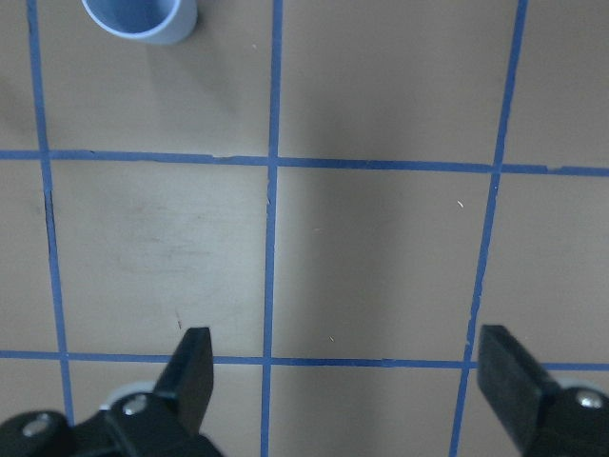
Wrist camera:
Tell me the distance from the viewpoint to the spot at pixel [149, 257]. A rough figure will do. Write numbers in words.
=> Fifty centimetres
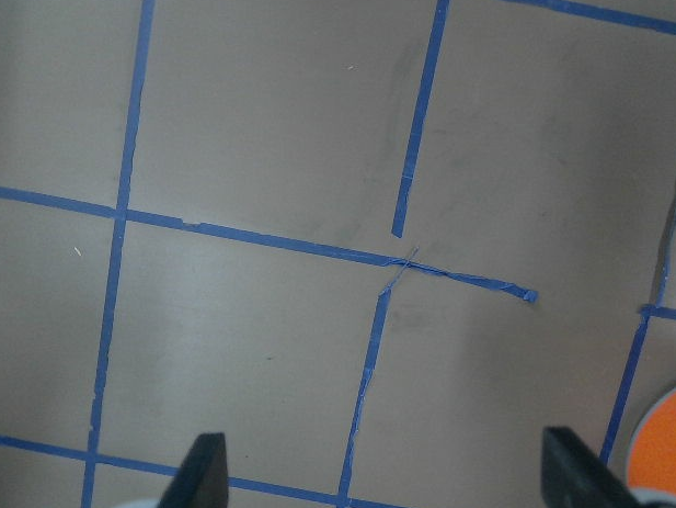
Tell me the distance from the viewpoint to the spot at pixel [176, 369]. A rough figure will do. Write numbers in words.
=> Forty-seven centimetres
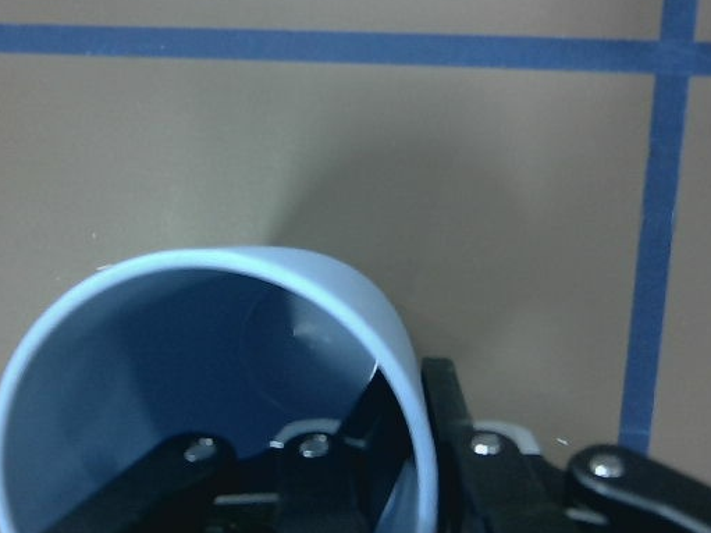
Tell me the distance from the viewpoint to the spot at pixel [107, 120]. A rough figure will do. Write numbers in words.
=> Twenty-two centimetres
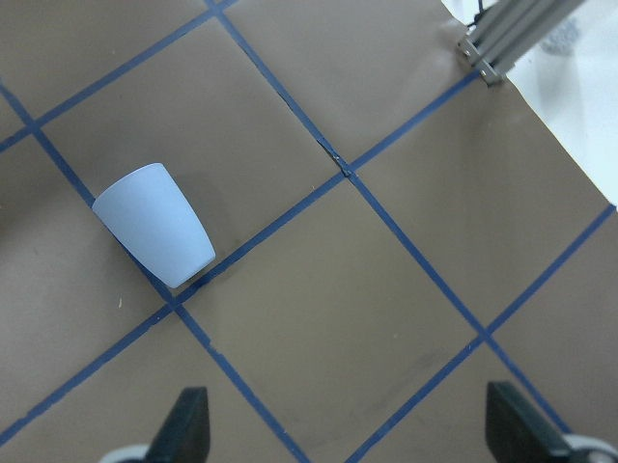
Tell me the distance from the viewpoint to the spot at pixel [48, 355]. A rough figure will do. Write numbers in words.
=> Forty-four centimetres
